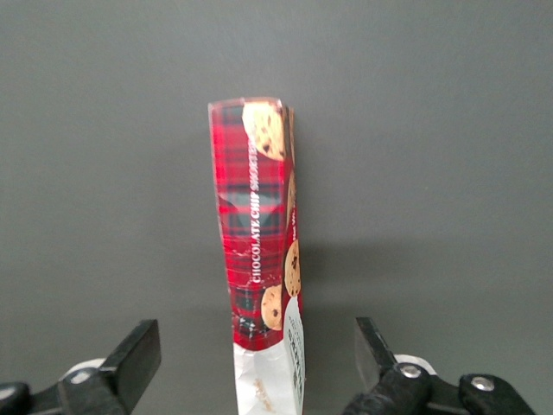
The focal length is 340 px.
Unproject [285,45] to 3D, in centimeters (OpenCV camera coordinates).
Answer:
(0.5, -13.2, 26.5)

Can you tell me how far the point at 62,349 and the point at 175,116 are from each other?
0.849ft

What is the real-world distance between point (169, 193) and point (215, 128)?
11.8cm

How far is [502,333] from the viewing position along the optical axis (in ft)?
1.00

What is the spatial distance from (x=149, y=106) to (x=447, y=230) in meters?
0.27

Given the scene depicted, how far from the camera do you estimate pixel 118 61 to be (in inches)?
10.78

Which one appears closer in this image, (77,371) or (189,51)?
(77,371)

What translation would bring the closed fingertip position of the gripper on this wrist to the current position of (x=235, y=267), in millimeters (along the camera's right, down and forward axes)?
(-15, -17, 48)

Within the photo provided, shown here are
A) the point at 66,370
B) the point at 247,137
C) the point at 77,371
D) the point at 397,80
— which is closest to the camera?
the point at 77,371

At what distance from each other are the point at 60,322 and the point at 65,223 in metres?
0.10

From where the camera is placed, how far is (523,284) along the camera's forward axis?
295mm

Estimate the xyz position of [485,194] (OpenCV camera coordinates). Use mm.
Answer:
(174, -15, 281)

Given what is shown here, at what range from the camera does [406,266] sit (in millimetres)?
296

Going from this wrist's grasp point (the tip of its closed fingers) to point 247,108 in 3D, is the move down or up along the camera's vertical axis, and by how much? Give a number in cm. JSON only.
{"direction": "up", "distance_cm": 11.1}

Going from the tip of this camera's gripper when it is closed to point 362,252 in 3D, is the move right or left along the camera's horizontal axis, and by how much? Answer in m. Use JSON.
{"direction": "right", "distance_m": 0.086}

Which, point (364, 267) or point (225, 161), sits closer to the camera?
point (225, 161)

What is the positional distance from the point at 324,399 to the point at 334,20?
1.115ft

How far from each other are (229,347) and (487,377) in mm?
264

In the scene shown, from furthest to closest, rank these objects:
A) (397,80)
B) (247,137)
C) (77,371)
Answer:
(397,80), (247,137), (77,371)

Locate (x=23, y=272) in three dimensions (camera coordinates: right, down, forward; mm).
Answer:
(-244, 58, 318)

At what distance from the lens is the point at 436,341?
309mm

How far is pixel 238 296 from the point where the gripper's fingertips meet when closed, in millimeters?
54

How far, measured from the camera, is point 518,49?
0.844 ft

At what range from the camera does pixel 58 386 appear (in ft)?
0.33

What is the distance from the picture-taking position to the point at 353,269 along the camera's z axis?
0.981 ft

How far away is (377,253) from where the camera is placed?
295 millimetres

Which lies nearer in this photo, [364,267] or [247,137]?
[247,137]
